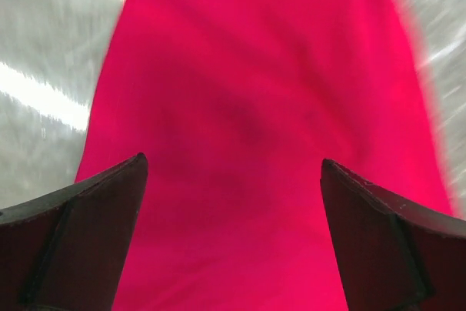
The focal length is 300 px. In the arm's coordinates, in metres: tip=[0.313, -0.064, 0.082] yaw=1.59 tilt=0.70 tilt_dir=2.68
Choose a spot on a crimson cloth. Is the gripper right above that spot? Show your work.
Crimson cloth: at (260, 62)
Spot straight below the gripper: (200, 126)
Error right in the image ≈ 0.045 m
Error up in the image ≈ 0.044 m
Image right, in the arm's axes = (cos(yaw), sin(yaw)) = (cos(1.59), sin(1.59)) = (-0.019, 1.000)
Image up, in the arm's axes = (-sin(yaw), cos(yaw)) = (-1.000, -0.019)
Move = error right × image right + error up × image up = 0.045 × (-0.019, 1.000) + 0.044 × (-1.000, -0.019) = (-0.045, 0.044) m
Goal = tip + move = (0.313, -0.064) + (-0.045, 0.044) = (0.268, -0.020) m
Distance to move = √((-0.045)² + 0.044²) = 0.063 m
Lined up (within 0.02 m)? 0.063 ≥ 0.02, so no
